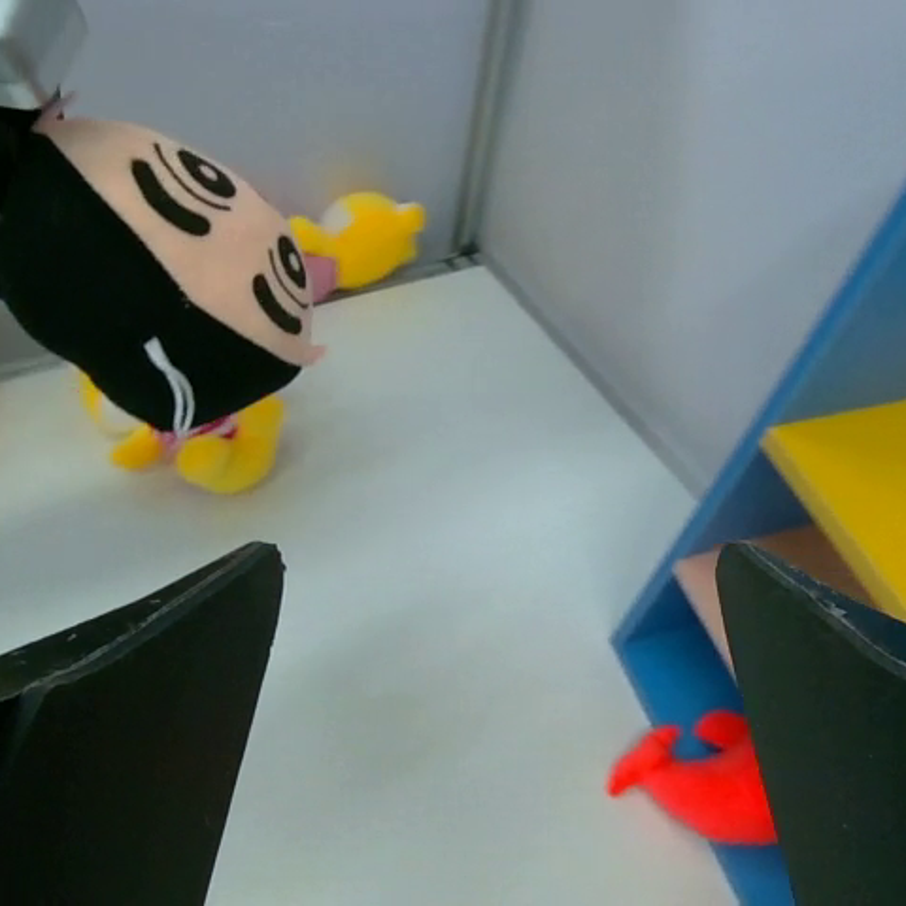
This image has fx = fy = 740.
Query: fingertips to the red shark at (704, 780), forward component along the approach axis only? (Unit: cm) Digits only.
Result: 7.2
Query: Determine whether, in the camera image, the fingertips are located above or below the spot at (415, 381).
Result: below
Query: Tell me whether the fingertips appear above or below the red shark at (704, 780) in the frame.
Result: above
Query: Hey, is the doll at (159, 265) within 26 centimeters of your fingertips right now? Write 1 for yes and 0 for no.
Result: 1
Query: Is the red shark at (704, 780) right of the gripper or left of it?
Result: right
